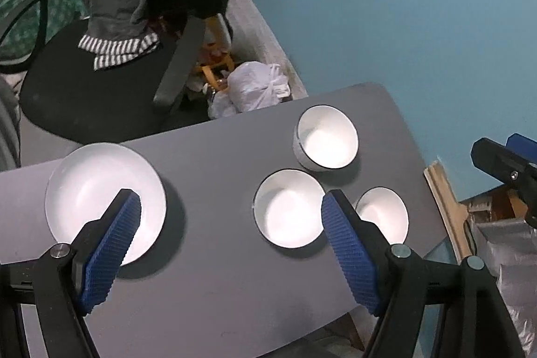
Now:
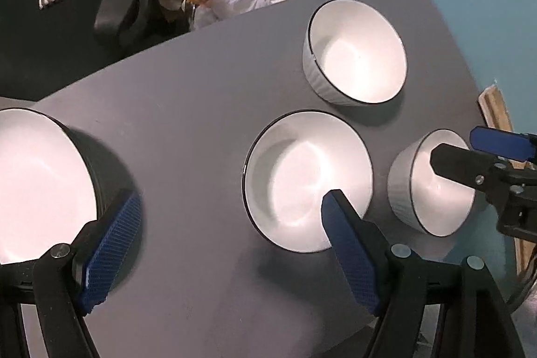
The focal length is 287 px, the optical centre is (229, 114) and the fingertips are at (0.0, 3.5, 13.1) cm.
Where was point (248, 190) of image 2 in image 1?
[256, 215]
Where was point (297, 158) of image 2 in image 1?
[284, 200]
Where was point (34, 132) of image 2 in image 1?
[123, 164]
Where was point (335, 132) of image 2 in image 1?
[309, 186]
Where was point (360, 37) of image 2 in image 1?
[331, 130]
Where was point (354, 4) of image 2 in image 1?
[330, 109]
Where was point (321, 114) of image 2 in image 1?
[301, 173]
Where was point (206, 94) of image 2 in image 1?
[232, 158]
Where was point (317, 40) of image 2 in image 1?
[302, 130]
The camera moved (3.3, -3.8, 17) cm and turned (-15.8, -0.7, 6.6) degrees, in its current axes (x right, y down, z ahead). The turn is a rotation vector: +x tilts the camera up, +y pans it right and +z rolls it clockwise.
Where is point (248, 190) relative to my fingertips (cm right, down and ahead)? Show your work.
In image 1: (256, 215)
Lens distortion: small
With the camera's turn undone = (256, 215) rotated by (15.8, 0.7, -6.6) degrees = (264, 129)
Parallax in y = 129 − 190 = -61 px
Pixels from centre = 129 − 114 = 15 px
Depth = (focal length × move down − pixels from centre × move ahead) ÷ parallax = (287 × (-3.8) − 15 × 17) ÷ (-61) = (-1090.6 − 255) ÷ (-61) = -1345.6 ÷ (-61) = 22.1 cm
Right of the camera ≈ 1.4 cm
Down from the camera ≈ 6.0 cm
From the fingertips = (right, down, depth) − fingertips = (1.4, 6.0, 22.1) − (0.0, 3.5, 13.1) = (1.4, 2.5, 9.0) cm
Is that point where the fingertips would close? no
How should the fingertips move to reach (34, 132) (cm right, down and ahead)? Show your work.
In image 1: (123, 164)
Lens distortion: too large to triangulate
Depth by eye ≈ 21.2 cm
Right of the camera ≈ -17.4 cm
Down from the camera ≈ 1.6 cm
From the fingertips = (right, down, depth) − fingertips = (-17.4, 1.6, 21.2) − (0.0, 3.5, 13.1) = (-17.4, -1.9, 8.1) cm
Is that point where the fingertips would close? no
